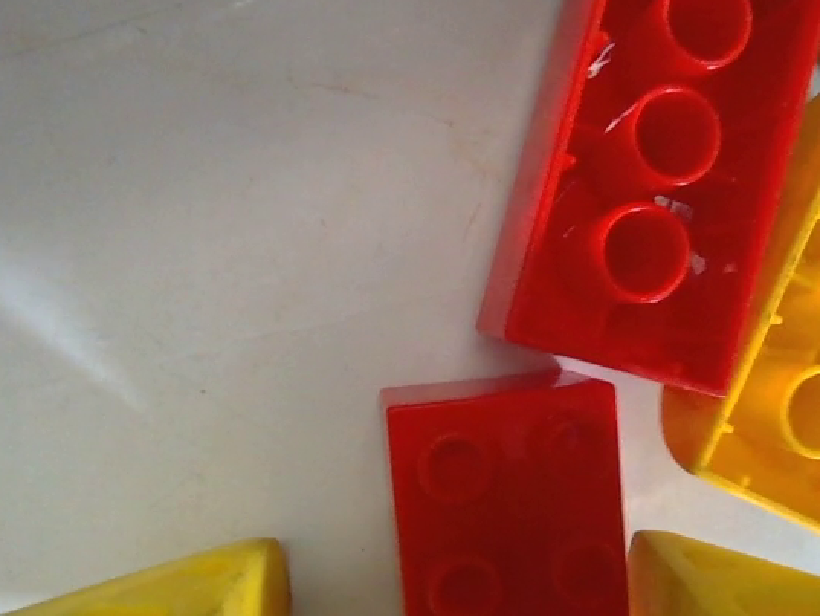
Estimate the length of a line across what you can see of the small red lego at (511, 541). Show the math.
Actual size ≈ 3.0 cm
Opposite edges: (397, 548), (623, 536)
Apparent size = √((623 - 397)² + (548 - 536)²) = 226 px
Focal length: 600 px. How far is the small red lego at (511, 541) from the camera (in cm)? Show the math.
Distance = focal length · actual size / apparent size = 600 · 3.0 / 226 = 8.0 cm
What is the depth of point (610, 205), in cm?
7.8
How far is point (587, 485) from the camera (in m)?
0.08
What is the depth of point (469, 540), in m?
0.08
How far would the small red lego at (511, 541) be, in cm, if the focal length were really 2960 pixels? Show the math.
Distance = focal length · actual size / apparent size = 2960 · 3.0 / 226 = 39.3 cm
